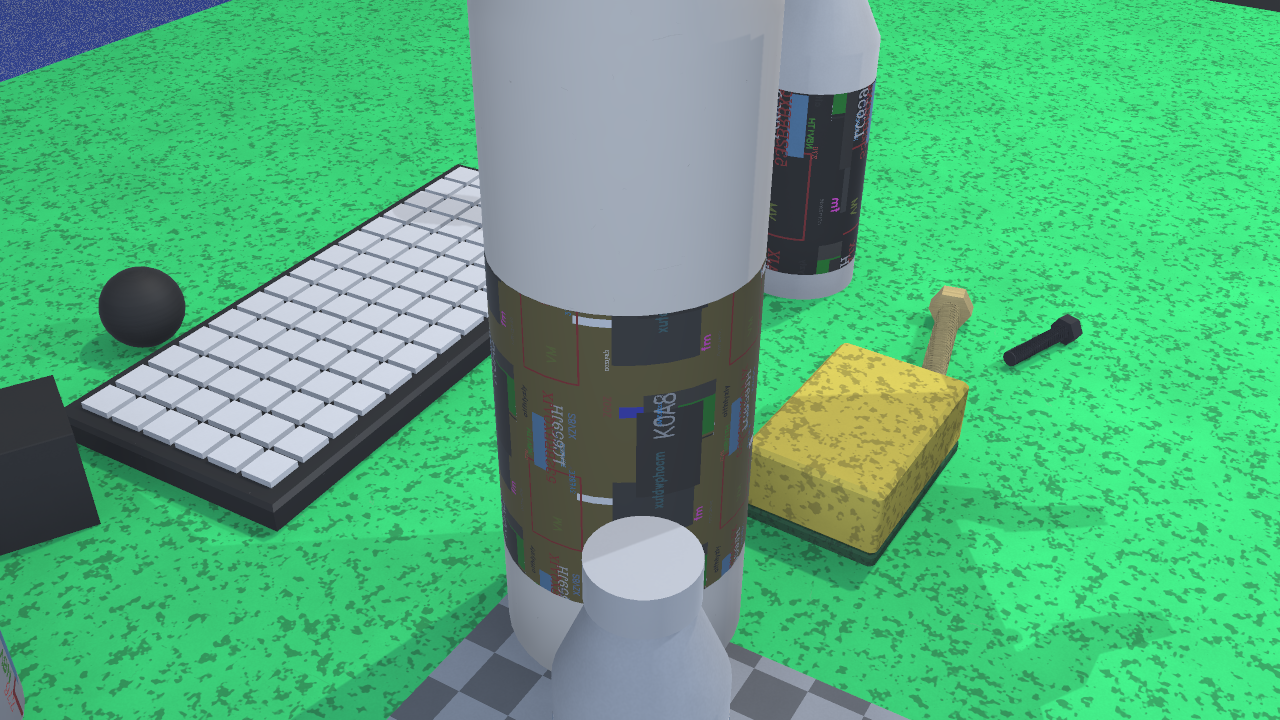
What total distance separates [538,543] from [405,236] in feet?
1.021

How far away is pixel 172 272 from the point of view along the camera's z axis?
68.3 centimetres

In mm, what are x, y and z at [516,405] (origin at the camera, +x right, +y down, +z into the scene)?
(-39, 14, 391)

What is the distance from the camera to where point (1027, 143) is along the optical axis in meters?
0.835

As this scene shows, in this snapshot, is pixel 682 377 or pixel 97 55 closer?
pixel 682 377

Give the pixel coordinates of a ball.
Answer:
[141, 307]

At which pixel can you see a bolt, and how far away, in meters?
(946, 326), 0.617 meters

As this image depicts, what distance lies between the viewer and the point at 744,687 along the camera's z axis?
0.443m

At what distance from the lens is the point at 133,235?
718 millimetres

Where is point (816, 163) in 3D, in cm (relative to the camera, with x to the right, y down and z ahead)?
(8.8, -9.7, 62.1)

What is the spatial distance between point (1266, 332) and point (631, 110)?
458 mm

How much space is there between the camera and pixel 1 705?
0.408 m

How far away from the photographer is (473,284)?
2.104 feet

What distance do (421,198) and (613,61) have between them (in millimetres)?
426

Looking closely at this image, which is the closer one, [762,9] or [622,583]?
[622,583]

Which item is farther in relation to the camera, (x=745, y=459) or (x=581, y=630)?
(x=745, y=459)

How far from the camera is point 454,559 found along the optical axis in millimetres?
496

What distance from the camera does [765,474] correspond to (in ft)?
1.643

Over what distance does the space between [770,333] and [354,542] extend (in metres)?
0.241
